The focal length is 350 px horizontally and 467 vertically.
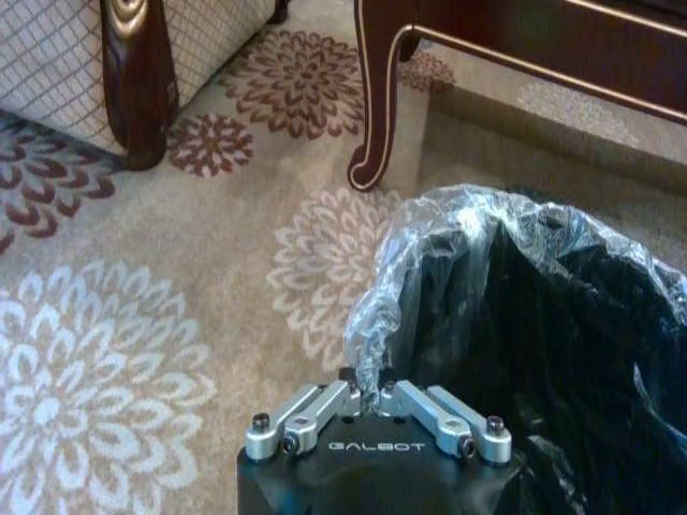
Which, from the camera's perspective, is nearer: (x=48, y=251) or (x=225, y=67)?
(x=48, y=251)

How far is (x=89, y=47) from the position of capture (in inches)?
24.53

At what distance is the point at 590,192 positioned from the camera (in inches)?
41.68

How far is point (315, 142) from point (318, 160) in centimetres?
6.6

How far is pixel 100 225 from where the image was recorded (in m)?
0.700

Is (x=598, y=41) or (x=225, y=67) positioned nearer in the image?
(x=598, y=41)

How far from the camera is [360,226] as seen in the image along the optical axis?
821mm

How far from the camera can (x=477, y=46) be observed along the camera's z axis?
2.158 feet

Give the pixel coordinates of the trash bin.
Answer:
(536, 323)

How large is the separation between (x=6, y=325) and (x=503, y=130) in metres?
1.319

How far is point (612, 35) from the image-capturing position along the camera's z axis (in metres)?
0.599

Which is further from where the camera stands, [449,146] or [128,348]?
[449,146]

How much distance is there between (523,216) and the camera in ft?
0.764

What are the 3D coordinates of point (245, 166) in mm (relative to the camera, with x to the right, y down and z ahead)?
(-259, -170, 874)

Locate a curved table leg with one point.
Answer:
[381,97]

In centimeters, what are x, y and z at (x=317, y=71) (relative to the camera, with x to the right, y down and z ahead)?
(-10.8, -48.3, 120.7)

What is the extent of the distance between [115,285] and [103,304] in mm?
33

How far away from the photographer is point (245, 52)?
3.936 ft

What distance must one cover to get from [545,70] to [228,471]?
759mm
